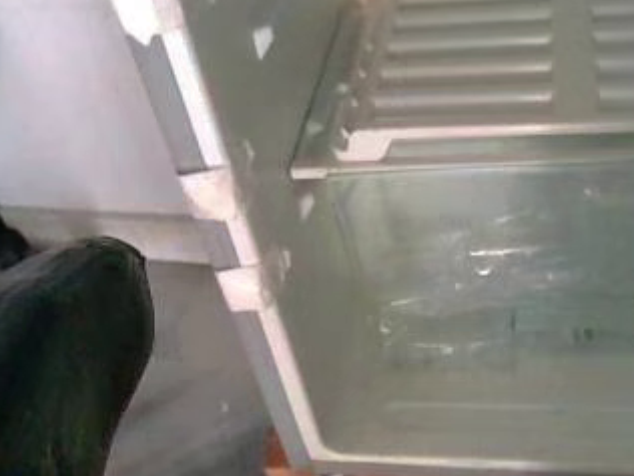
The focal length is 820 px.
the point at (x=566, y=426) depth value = 62.3 centimeters
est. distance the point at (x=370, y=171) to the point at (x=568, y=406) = 26.1 centimeters
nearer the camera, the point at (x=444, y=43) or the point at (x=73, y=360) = the point at (x=73, y=360)
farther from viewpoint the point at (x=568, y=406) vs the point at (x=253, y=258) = the point at (x=568, y=406)
